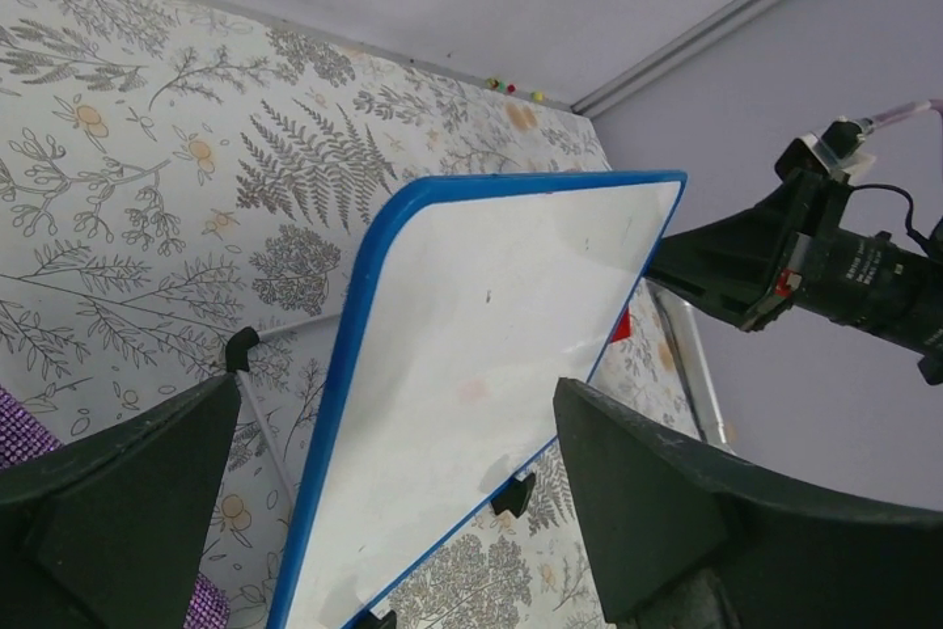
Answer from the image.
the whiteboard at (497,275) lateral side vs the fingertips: Right.
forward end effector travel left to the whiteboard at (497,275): 5 cm.
